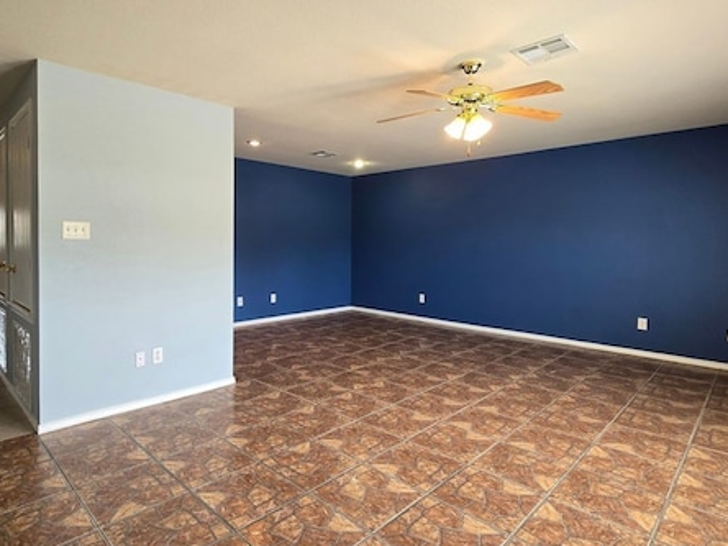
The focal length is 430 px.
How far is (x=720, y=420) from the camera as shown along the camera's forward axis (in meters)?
3.54

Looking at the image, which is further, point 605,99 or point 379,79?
point 605,99

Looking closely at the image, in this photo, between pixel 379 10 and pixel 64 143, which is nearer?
pixel 379 10

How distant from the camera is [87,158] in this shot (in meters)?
2.75

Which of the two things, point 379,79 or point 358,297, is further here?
point 358,297

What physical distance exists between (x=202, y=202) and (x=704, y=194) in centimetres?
500

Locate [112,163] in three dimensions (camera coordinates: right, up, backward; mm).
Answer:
(-1803, 787, -2877)

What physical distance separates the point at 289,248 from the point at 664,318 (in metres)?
4.92

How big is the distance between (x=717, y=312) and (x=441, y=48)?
13.9 feet

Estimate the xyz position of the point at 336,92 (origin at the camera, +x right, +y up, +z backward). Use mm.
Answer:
(-227, 1410, -3290)

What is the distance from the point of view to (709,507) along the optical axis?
2.42 m

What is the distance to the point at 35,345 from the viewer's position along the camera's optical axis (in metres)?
2.69

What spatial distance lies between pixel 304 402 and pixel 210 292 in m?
1.20

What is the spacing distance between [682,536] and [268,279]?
18.0 feet

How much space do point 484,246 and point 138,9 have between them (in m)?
5.32

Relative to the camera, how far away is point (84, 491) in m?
2.15

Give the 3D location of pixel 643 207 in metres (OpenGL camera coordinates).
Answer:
(3.05, 0.75, -5.14)

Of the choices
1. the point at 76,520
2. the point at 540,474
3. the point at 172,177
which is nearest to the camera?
the point at 76,520

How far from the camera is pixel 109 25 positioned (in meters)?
2.10

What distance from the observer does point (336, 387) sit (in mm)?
3878

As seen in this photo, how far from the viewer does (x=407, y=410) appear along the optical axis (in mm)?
3443

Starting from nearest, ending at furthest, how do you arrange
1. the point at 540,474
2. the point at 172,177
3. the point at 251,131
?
the point at 540,474 < the point at 172,177 < the point at 251,131

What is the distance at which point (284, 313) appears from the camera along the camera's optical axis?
697 centimetres
